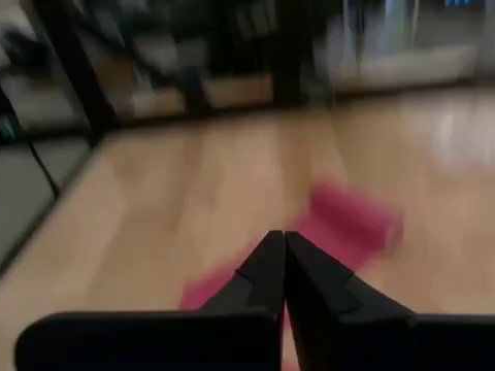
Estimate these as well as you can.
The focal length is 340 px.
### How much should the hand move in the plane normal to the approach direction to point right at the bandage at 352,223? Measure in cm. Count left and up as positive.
[-9.4, -10.2]

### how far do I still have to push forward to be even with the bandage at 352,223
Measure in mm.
218

